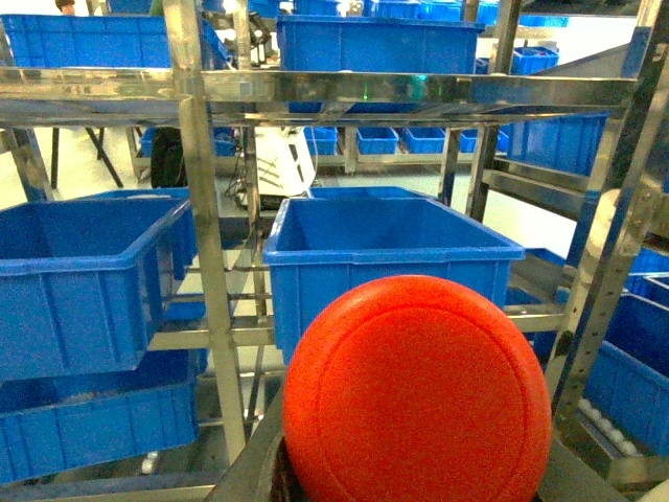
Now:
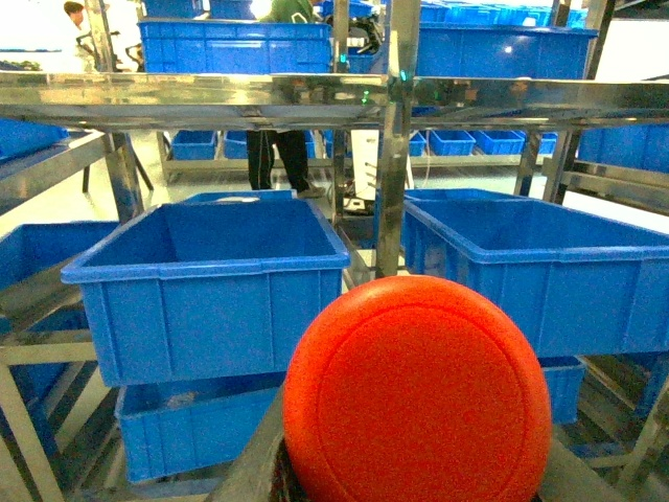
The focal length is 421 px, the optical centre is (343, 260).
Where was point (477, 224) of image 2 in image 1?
[364, 222]
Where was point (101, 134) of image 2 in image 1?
[1, 130]
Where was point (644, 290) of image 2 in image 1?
hidden
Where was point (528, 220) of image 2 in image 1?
[419, 219]
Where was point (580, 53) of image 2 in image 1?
[468, 47]
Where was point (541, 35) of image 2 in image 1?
[424, 28]
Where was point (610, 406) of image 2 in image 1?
hidden
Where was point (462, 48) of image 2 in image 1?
[342, 42]
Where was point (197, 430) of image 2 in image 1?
[64, 431]
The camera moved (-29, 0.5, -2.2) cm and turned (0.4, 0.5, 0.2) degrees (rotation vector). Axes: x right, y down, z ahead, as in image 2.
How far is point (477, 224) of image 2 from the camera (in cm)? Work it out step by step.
Match in image 1: (364, 222)
Lens distortion: small
Corrected for the turn = (364, 222) rotated by (-0.4, -0.5, -0.2) degrees = (360, 225)
Parallax in x = 360 - 477 = -117 px
Pixels from centre = 360 - 343 = 17 px
Depth = (focal length × move right - pixels from centre × move ahead) / parallax = (421 × (-29) - 17 × (-2.2)) / (-117) = (-12209 - (-37.4)) / (-117) = -12171.6 / (-117) = 104.0 cm
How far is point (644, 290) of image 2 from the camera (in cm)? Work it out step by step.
Match in image 1: hidden, so can't triangulate
Depth ≈ 61.7 cm
